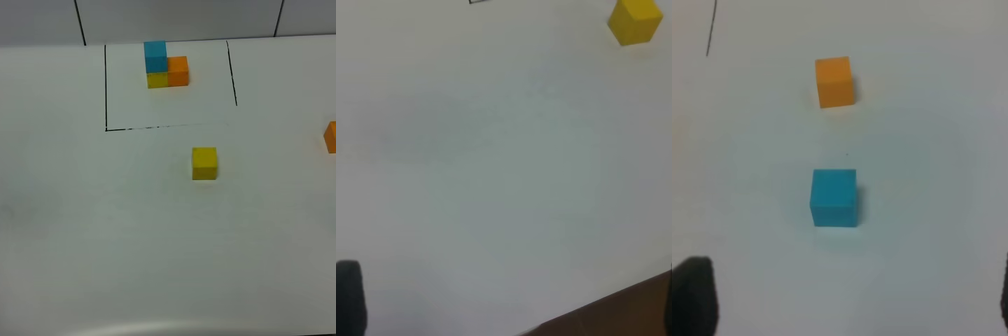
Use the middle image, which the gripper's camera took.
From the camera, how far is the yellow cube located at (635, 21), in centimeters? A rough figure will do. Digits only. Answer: 44
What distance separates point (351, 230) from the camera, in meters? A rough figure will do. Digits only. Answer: 0.33
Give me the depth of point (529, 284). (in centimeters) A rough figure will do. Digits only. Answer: 32
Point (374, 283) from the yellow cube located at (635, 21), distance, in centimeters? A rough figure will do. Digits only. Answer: 42
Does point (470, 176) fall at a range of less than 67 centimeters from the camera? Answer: Yes.
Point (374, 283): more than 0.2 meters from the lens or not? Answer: Yes.
